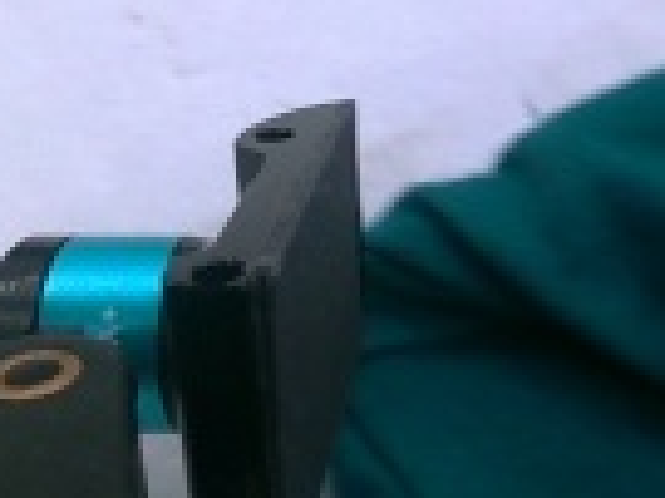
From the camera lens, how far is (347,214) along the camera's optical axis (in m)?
0.10

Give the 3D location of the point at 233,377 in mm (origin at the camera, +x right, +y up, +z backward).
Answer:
(-6, -8, -73)

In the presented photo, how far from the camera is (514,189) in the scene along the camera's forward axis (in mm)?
99

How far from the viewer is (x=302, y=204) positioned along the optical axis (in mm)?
81

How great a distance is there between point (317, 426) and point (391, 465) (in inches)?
0.53

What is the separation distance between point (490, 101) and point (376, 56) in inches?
0.61

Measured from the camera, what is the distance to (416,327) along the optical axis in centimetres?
10.0

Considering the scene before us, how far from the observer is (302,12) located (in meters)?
0.14

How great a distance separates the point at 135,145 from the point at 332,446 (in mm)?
55

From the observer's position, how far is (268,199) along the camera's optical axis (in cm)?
8.3

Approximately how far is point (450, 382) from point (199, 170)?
45 millimetres

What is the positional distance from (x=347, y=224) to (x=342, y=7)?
50 mm

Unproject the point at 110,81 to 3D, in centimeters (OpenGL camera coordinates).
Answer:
(-2.6, 2.1, -13.5)

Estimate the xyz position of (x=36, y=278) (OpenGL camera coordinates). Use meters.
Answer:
(-0.021, -0.002, -0.084)

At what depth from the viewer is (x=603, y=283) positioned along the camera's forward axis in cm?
9.5

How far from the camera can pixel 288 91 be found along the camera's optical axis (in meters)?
0.13

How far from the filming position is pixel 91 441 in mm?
64
